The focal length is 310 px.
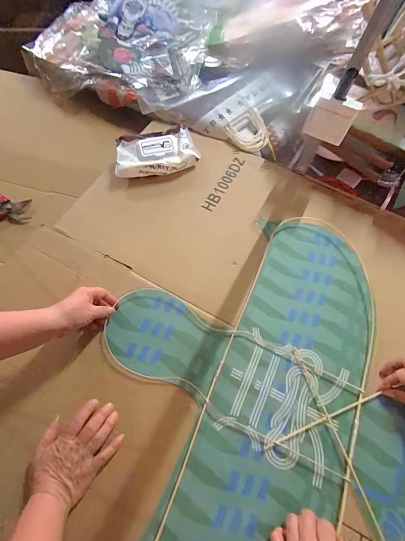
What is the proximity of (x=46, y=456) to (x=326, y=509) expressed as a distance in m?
0.431

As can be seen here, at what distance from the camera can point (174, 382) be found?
550 mm

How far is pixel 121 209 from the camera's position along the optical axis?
2.478ft

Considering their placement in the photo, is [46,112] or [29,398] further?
[46,112]

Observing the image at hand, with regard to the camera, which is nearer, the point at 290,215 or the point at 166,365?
the point at 166,365

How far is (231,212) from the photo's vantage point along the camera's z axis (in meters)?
0.731

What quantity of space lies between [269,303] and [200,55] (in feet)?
2.813

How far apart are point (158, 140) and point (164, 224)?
0.234m

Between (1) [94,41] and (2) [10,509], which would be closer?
(2) [10,509]

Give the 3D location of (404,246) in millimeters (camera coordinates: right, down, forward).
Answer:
(495, -61, 781)

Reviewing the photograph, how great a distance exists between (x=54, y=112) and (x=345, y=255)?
3.324ft

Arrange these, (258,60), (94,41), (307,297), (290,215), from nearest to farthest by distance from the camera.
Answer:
(307,297) < (290,215) < (258,60) < (94,41)

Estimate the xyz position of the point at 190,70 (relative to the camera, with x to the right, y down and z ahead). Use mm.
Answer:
(-39, -642, 969)

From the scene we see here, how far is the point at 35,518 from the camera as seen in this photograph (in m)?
0.424

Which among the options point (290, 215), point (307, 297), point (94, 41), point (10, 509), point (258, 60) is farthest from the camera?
point (94, 41)

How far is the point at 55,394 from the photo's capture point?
1.793 ft

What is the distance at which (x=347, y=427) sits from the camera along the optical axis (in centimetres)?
53.7

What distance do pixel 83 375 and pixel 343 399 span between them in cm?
46.4

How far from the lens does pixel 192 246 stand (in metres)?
0.687

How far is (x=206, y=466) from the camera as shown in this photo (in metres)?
0.502

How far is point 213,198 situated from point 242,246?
0.494 ft

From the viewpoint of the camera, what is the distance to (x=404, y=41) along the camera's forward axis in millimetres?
669

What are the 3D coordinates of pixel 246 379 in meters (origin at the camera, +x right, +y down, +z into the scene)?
(0.076, 0.192, 0.556)
